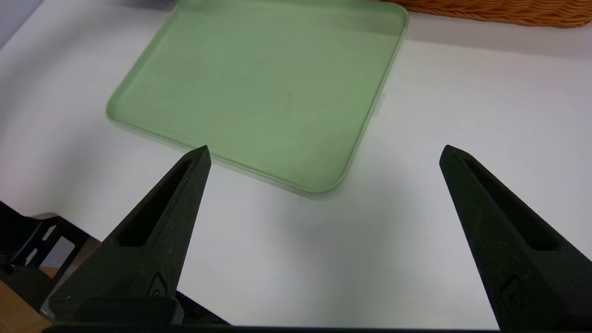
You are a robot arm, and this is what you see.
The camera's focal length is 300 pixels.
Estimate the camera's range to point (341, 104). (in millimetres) Approx. 345 mm.
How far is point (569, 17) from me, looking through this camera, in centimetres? Approx. 29.9 cm.
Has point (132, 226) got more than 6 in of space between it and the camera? No.
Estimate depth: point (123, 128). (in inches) Approx. 17.0 in.
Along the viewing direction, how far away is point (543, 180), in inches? Approx. 10.3 in.
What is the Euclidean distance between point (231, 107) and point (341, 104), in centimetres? Approx. 14.4 cm.
